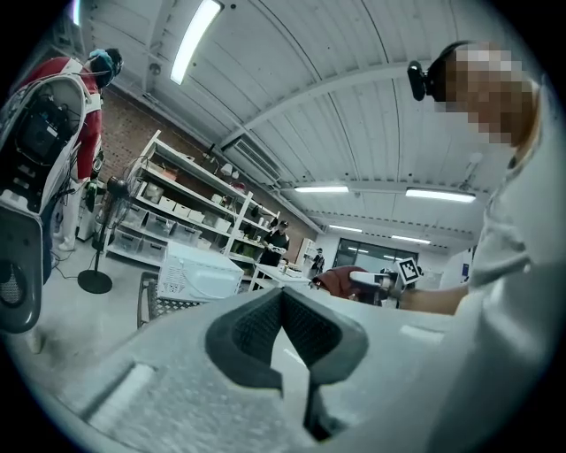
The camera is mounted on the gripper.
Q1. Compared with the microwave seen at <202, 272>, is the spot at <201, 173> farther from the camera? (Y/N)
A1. Y

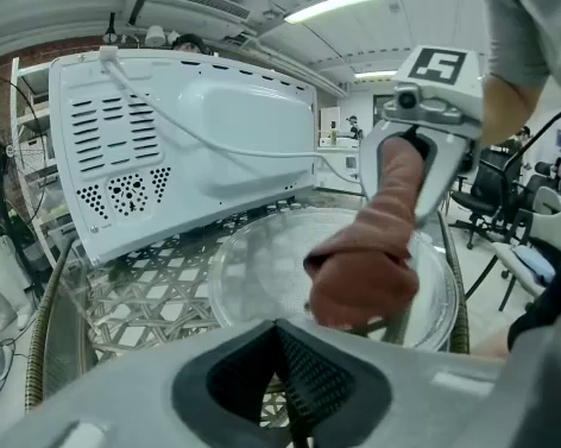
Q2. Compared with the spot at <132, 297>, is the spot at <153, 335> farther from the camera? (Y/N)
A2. N

